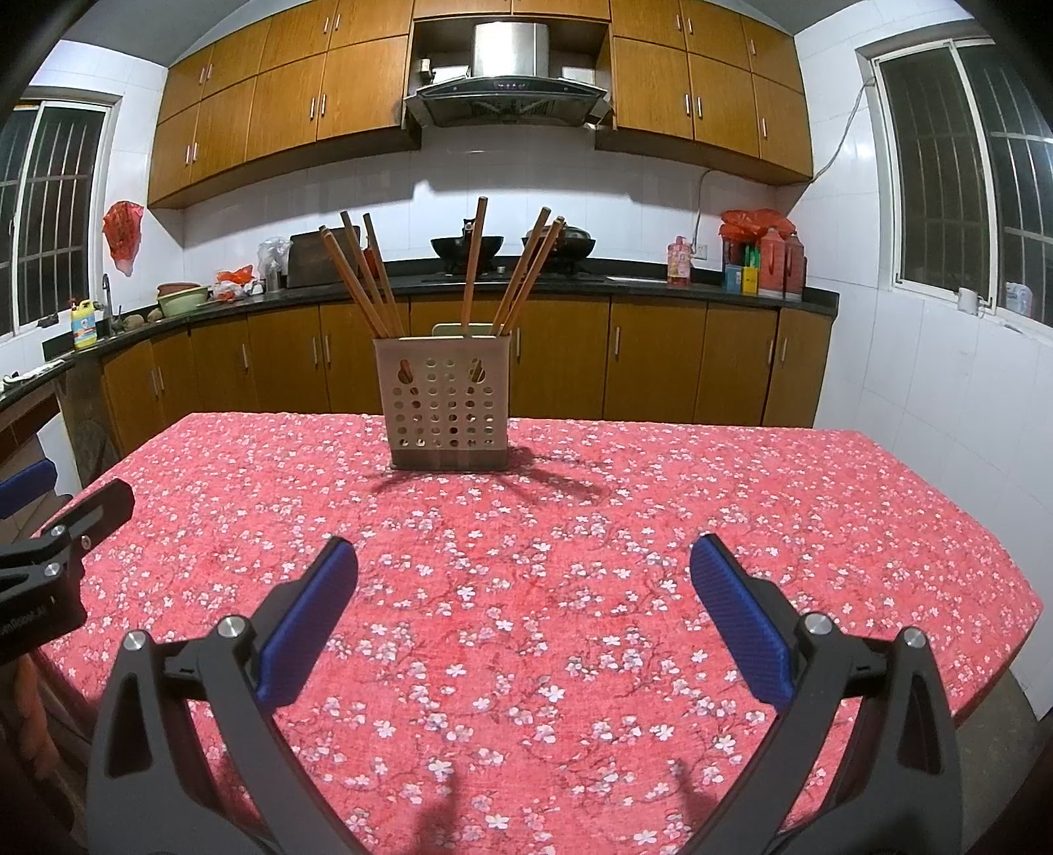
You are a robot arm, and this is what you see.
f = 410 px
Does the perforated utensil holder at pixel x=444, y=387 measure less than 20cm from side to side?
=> yep
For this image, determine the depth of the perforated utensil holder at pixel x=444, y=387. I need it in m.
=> 0.389m
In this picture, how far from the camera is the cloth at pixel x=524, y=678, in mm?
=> 202mm
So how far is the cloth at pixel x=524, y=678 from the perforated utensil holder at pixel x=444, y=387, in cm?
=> 27.4cm
